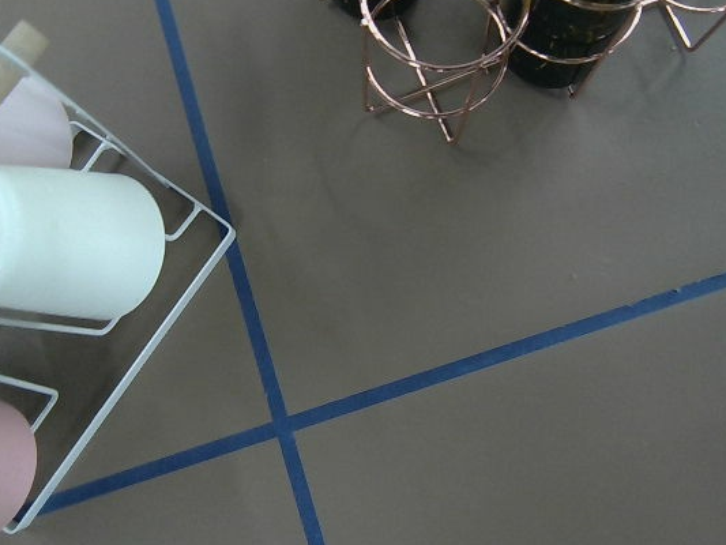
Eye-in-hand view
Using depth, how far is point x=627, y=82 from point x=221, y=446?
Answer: around 359 mm
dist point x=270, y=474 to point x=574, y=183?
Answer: around 271 mm
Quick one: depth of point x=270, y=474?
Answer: around 394 mm
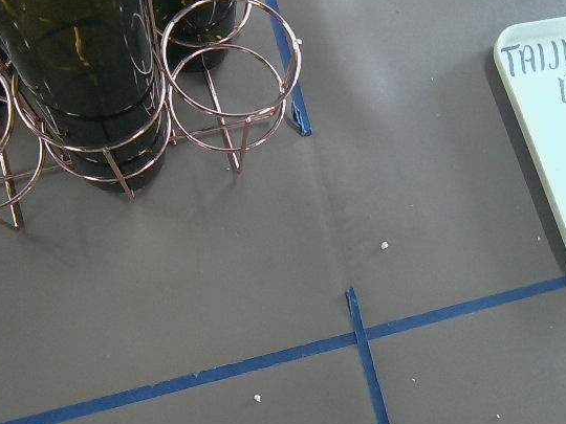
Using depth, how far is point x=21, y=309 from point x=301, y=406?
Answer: around 222 mm
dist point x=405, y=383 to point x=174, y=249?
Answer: around 214 mm
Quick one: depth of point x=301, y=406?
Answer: around 372 mm
